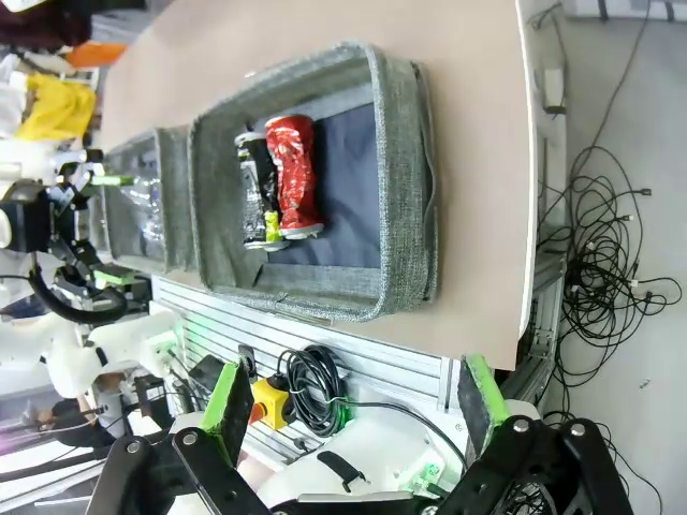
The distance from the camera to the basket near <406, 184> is 11.2 inches.
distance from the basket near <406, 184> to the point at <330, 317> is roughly 4.9 inches
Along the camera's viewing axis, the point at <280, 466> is 28.2 inches out.
